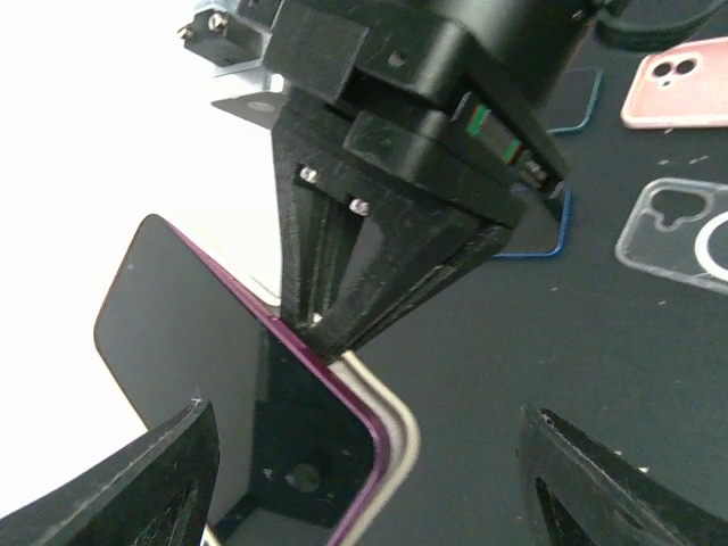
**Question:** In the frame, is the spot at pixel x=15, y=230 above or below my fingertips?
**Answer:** Above

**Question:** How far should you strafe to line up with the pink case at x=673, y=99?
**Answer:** 25.7 cm right

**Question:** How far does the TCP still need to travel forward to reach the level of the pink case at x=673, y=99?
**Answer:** 33.6 cm

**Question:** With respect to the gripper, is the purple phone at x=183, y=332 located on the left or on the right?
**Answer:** Left

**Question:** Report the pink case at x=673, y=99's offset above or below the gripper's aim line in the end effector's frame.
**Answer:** 4.4 cm up

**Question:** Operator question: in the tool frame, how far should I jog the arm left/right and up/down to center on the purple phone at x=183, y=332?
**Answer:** 7.1 cm left, then 2.2 cm down

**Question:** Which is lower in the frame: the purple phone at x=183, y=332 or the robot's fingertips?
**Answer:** The robot's fingertips

